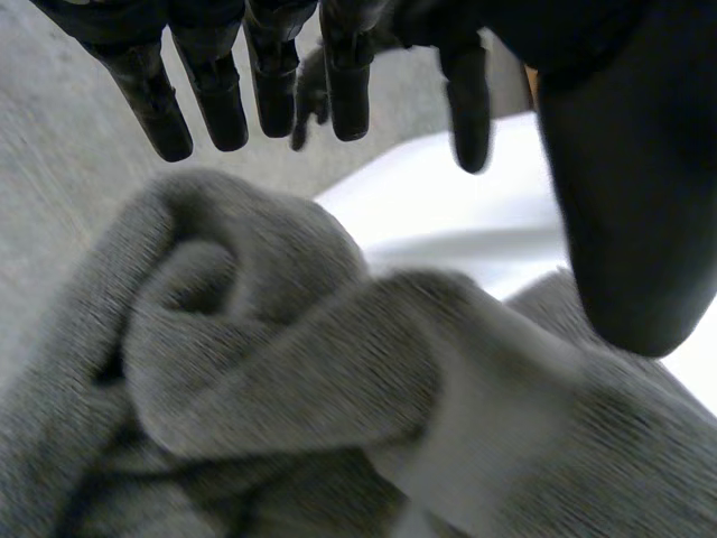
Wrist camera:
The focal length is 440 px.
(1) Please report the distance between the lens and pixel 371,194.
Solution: 76.8 centimeters
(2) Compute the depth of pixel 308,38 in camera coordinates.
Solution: 83.6 centimeters
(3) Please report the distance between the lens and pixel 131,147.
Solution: 65.7 centimeters
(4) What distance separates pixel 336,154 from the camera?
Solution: 89.5 centimeters
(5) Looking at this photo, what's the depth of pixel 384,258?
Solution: 55.5 centimeters
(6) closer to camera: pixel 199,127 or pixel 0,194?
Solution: pixel 0,194
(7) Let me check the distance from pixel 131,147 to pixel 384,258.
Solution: 42.4 centimeters
